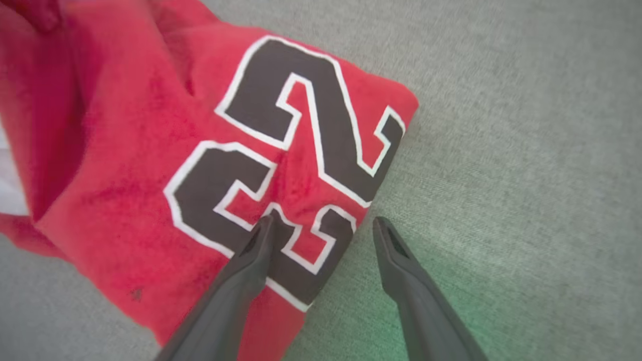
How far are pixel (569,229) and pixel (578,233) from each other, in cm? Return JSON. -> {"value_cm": 0.4}
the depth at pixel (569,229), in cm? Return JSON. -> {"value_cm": 10.2}
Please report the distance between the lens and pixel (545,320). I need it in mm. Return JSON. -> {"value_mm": 96}
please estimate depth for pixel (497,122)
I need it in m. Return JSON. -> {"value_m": 0.117}
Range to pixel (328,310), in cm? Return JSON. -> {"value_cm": 10.6}
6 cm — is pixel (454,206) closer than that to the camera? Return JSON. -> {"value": false}
